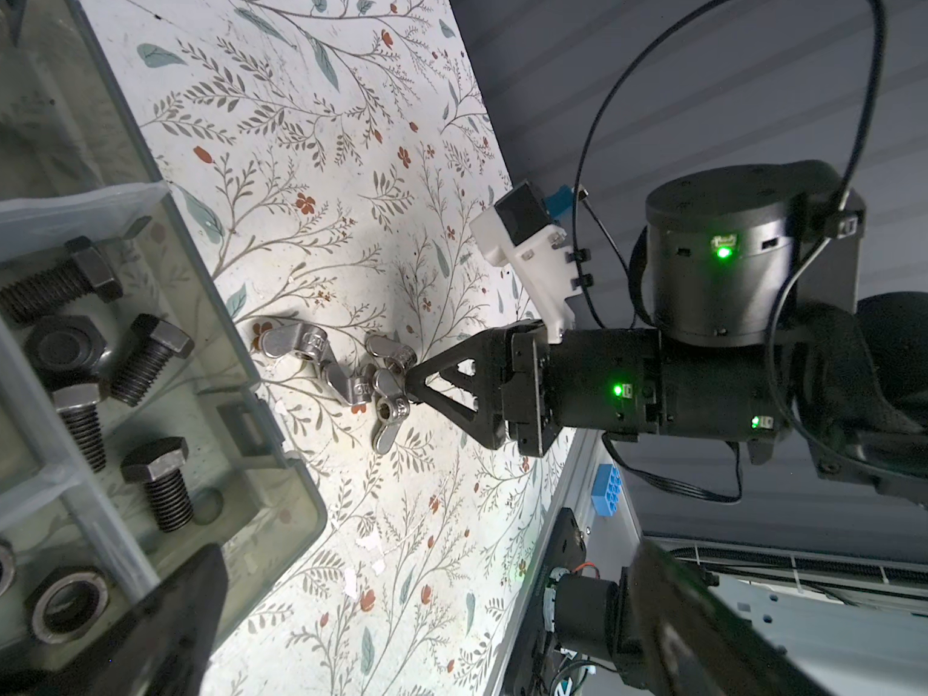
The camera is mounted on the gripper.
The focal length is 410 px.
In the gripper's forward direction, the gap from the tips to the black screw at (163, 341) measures 0.089 m.
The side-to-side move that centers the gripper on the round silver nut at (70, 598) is 0.127 m to the left.
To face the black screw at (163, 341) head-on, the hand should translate 0.107 m to the left and 0.009 m up.
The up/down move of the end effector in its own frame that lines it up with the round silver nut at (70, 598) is 0.057 m down.
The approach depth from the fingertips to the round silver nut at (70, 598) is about 0.031 m.
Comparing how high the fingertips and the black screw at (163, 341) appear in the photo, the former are lower.
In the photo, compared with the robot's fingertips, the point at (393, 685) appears lower.
